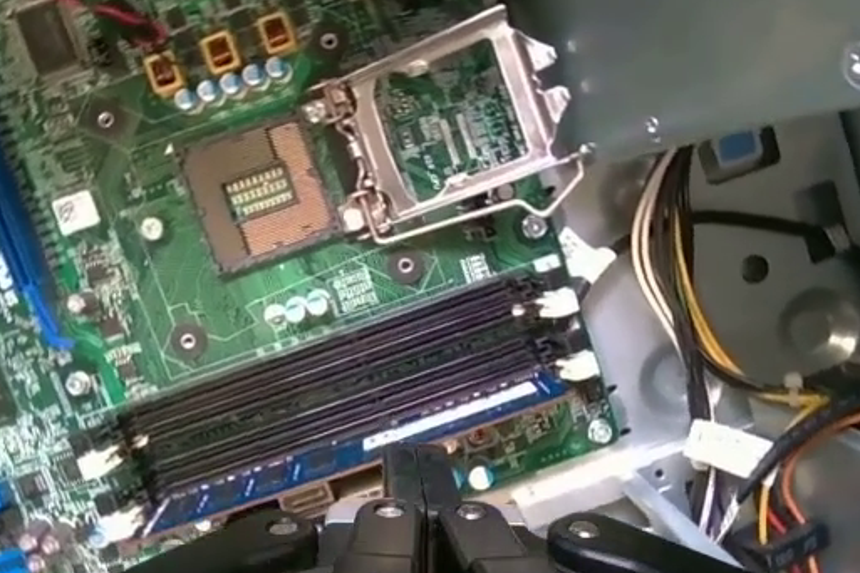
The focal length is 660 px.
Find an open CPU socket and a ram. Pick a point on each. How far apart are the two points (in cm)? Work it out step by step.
Open CPU socket: at (270, 195), depth ≈ 21.1 cm
Ram: at (334, 461), depth ≈ 19.2 cm
Offset across the image ≈ 8.3 cm
Depth offset = 21.1 − 19.2 = 1.9 cm
Total distance = √(offset across the image² + depth offset²) = √(8.3² + 1.9²) = 8.5 cm
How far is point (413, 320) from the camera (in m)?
0.21
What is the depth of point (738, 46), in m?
0.11
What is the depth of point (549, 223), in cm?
21.4
